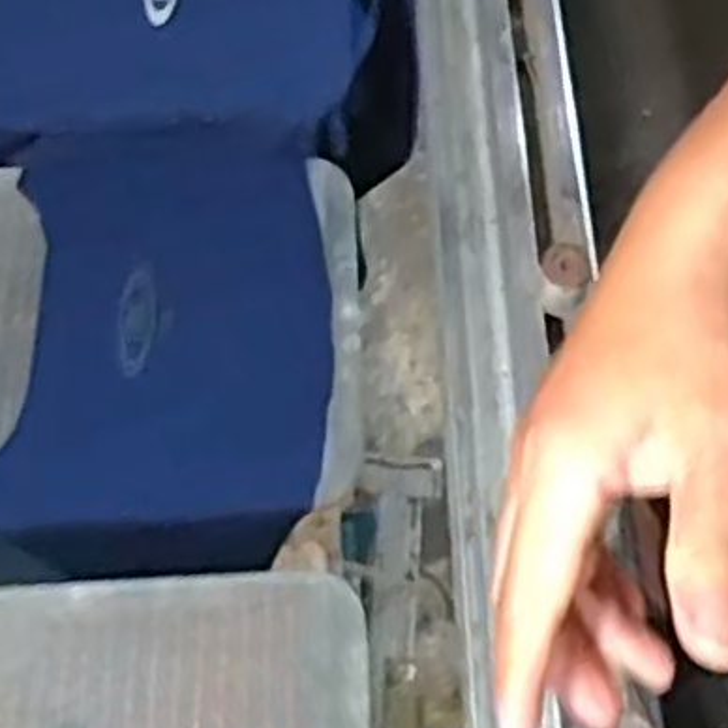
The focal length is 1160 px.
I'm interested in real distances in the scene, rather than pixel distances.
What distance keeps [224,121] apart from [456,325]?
0.628 feet

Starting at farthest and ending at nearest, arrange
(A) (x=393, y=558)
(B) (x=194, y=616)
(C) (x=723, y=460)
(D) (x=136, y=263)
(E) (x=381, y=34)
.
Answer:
1. (A) (x=393, y=558)
2. (E) (x=381, y=34)
3. (D) (x=136, y=263)
4. (B) (x=194, y=616)
5. (C) (x=723, y=460)

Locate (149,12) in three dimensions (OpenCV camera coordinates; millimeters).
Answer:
(-130, -214, 688)

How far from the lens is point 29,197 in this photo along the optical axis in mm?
640

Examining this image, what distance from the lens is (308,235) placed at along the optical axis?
2.058ft

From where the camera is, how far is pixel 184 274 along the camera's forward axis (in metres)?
0.61

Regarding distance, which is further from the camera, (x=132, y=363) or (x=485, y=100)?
(x=485, y=100)

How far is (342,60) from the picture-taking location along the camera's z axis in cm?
70.2

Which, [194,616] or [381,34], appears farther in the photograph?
[381,34]

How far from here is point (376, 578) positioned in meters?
1.01

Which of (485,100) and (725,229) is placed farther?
(485,100)

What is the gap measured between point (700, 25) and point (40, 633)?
203.3 cm

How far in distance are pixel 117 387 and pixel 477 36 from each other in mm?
289

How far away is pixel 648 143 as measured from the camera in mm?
2076

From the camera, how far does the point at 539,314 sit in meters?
0.58

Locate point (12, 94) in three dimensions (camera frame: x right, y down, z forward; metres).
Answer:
(-0.203, -0.156, 0.666)

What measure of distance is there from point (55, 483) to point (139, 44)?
0.875 ft

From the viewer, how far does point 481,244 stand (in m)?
0.62

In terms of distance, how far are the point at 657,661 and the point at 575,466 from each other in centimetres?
9.3

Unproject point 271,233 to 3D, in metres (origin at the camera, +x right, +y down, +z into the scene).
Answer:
(-0.050, -0.072, 0.627)

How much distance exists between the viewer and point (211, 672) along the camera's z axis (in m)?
0.54

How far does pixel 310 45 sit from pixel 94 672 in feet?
1.25

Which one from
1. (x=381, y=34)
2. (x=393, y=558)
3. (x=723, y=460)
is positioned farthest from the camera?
(x=393, y=558)
